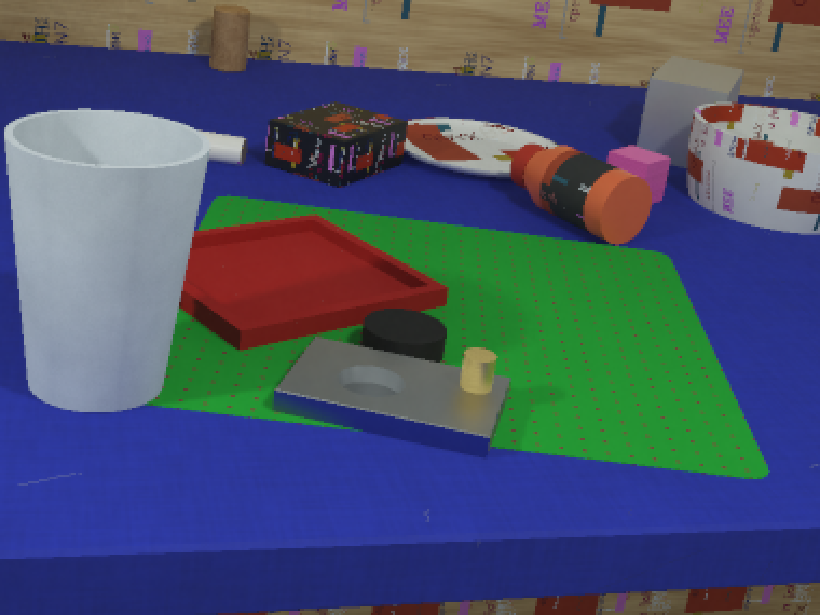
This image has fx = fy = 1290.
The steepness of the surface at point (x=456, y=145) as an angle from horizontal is 0 degrees.
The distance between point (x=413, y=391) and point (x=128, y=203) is 15 cm.
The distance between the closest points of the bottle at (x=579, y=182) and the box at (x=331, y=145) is 8 cm.
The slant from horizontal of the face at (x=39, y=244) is 84 degrees.
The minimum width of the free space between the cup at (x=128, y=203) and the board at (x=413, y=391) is 5 cm.
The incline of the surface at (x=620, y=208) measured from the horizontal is 90 degrees.
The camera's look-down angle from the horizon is 23 degrees.
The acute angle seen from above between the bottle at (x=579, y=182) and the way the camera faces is 40 degrees.
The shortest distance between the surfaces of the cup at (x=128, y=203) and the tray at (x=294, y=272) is 4 cm.
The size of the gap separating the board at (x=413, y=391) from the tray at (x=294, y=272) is 2 cm.
